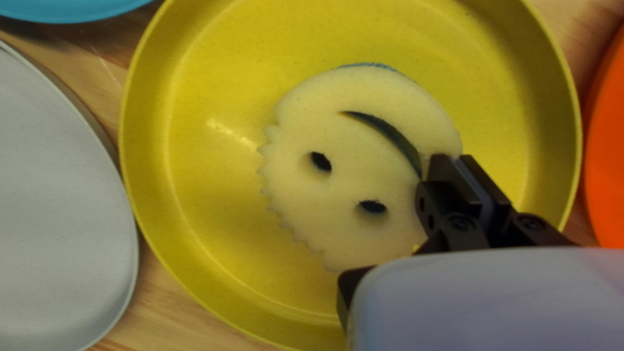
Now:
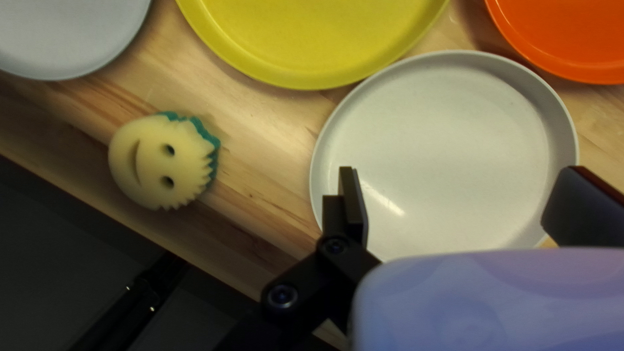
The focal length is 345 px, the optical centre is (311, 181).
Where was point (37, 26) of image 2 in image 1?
[1, 292]
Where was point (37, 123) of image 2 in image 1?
out of view
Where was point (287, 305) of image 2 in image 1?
on the gripper
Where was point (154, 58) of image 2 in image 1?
[152, 311]
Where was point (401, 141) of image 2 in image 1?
out of view
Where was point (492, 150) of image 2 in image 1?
out of view
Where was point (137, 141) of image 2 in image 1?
out of view
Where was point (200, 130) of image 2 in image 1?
out of view
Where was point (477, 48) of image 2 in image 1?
hidden
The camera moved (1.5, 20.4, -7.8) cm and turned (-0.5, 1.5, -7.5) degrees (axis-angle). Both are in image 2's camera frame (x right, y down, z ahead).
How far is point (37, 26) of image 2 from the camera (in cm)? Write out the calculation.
Same point in image 1: (1, 292)
Lens distortion: small
With the camera's turn undone = (1, 292) rotated by (0.5, -1.5, 7.5) degrees = (-27, 249)
Shift in y = 249 − 26 = 223 px
Pixels from centre = 249 − 181 = 68 px
Depth = (focal length × move down − pixels from centre × move ahead) ÷ shift = (345 × 20.4 − 68 × (-7.8)) ÷ 223 = (7038 − (-530.4)) ÷ 223 = 7568.4 ÷ 223 = 33.9 cm
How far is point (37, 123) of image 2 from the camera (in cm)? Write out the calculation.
Same point in image 1: out of view, so can't triangulate
Depth by eye ≈ 38.0 cm
